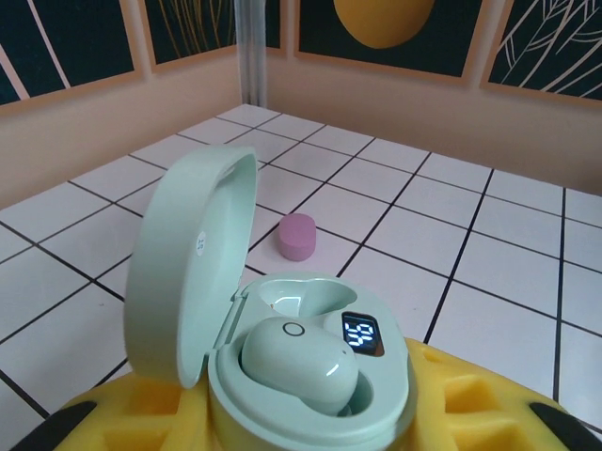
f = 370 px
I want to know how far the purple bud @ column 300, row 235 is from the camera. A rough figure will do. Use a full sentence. In camera coordinates, the purple bud @ column 300, row 235 has a depth of 16 inches.
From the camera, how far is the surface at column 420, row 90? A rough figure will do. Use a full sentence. The range from the camera to the surface at column 420, row 90 is 25 inches.
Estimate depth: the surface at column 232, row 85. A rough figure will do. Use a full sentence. The image puts the surface at column 232, row 85 at a depth of 30 inches.
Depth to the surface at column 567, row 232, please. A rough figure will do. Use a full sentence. From where the picture was taken, the surface at column 567, row 232 is about 18 inches away.
